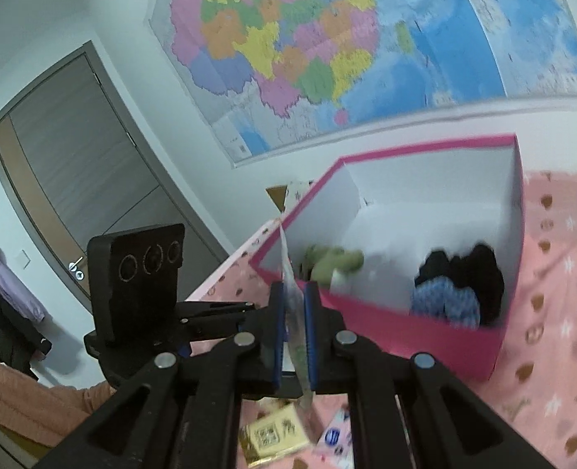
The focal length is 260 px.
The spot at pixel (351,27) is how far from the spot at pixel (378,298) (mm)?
Just about 361 mm.
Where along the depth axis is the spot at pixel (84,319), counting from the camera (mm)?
I'd estimate 1097 mm.
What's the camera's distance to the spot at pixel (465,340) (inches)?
4.7 in from the camera.
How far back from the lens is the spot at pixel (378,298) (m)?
0.292 m from the camera.
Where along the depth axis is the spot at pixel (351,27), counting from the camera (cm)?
The spot at pixel (351,27) sits about 25.4 cm away.
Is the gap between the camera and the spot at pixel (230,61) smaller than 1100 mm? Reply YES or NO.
YES.
